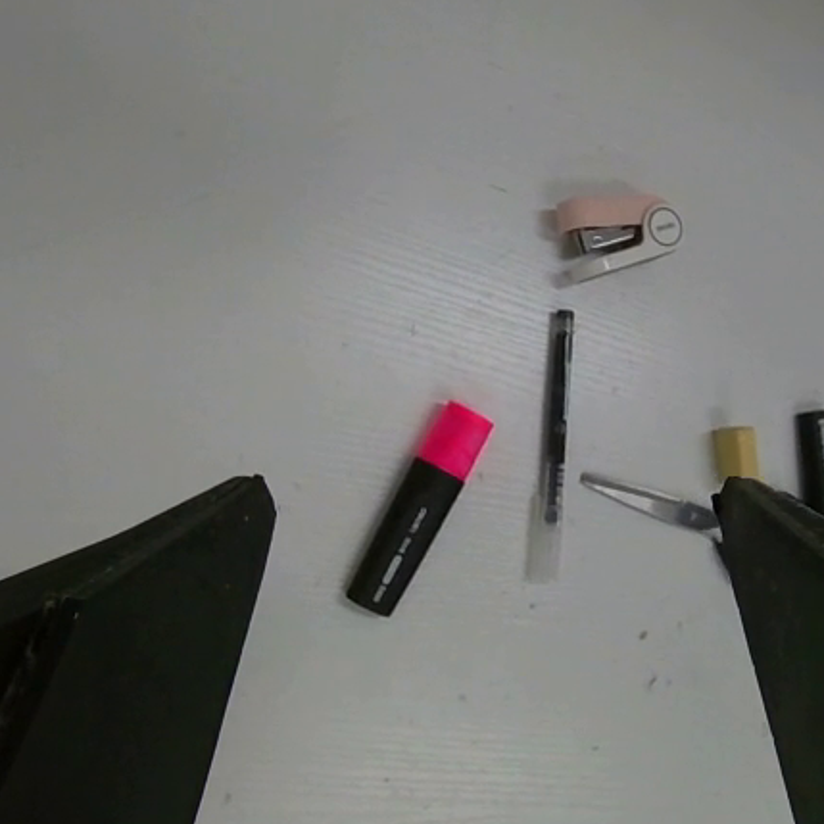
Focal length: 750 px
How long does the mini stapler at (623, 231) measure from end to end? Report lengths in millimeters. My estimate is 60 millimeters.
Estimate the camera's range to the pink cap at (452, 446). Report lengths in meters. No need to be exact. I'd estimate 0.36 meters.
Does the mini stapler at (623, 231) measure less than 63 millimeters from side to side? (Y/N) Y.
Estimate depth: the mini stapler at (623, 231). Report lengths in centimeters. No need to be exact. Its depth is about 39 centimeters.
